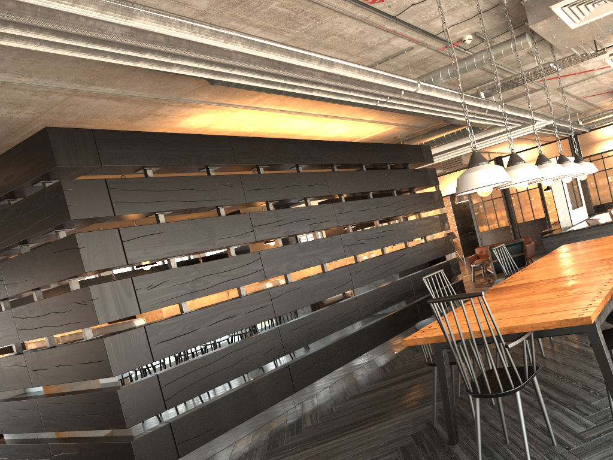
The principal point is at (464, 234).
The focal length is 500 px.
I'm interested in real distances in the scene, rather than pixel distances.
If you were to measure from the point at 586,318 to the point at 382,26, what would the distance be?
2.93 metres

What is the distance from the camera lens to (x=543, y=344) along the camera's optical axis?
4972 mm

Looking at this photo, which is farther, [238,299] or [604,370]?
[238,299]

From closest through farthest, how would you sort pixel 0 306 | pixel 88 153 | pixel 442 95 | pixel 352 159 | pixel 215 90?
pixel 88 153, pixel 215 90, pixel 442 95, pixel 352 159, pixel 0 306

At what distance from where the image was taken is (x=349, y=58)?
15.1 ft

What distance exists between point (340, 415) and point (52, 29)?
3357 millimetres

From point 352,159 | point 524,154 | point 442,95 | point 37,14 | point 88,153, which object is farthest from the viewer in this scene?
point 524,154

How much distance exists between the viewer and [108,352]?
3.57 meters

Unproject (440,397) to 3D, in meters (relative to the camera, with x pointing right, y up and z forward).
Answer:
(-0.20, -1.36, 4.18)

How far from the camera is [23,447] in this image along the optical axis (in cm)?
433

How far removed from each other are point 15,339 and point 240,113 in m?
2.84

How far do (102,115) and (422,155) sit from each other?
4414 mm

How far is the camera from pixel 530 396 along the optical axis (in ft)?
12.2

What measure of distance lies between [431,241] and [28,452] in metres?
5.08

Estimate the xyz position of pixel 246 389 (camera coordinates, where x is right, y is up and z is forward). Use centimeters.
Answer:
(-195, -138, 446)

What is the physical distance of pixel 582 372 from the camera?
3.94 meters

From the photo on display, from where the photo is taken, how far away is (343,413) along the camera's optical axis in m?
4.38

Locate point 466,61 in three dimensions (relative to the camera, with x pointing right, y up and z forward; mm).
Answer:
(16, 1719, 4932)

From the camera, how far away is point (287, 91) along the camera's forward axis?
4.19 metres

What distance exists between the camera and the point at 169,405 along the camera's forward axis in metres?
3.86

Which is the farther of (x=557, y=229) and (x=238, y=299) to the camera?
(x=557, y=229)

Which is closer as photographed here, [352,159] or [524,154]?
[352,159]

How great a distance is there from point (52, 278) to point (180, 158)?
1.32 metres
